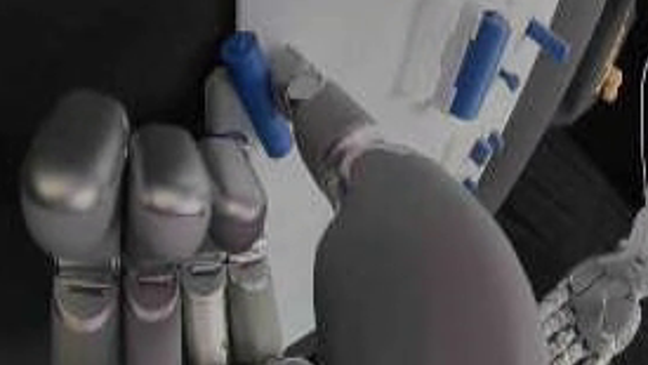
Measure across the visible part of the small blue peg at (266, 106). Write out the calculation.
Actual size ≈ 5.7 cm
Endpoints: (231, 36), (289, 152)
Size in the image = √((289 − 231)² + (152 − 36)²) = 130 px
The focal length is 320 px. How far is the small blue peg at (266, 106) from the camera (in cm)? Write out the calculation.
Distance = focal length × actual size / size in the image = 320 × 5.7 / 130 = 14.0 cm
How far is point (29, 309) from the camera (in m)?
0.139
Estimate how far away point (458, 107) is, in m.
0.201
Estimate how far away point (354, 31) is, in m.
0.150
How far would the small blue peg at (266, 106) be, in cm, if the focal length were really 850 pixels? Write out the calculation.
Distance = focal length × actual size / size in the image = 850 × 5.7 / 130 = 37.3 cm
